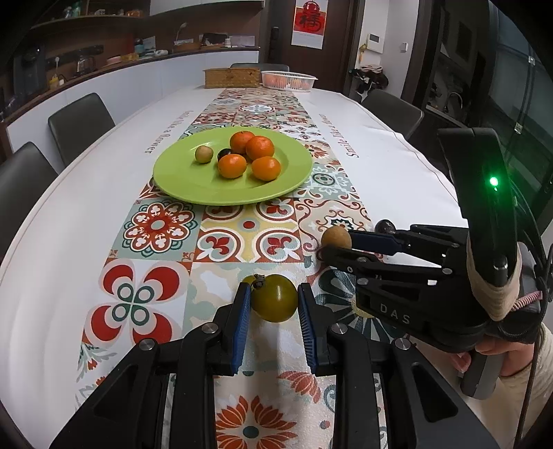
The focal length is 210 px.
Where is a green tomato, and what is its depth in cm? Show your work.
Location: (275, 302)
Opposite edges: (266, 275), (281, 322)
Span in the image = √((281 - 266)² + (322 - 275)²) = 49 px
Real span ≈ 2.8 cm
Distance = focal length · real span / span in the image = 210 · 2.8 / 49 = 12.0 cm
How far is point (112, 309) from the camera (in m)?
0.137
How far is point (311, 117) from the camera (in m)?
0.504
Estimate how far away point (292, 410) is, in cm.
10.6
